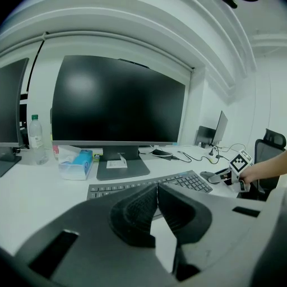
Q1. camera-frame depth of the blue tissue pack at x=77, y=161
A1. Approximately 261 mm.

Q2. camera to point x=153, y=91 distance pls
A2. Its depth is about 308 mm.

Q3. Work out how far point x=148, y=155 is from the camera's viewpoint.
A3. Roughly 531 mm from the viewpoint.

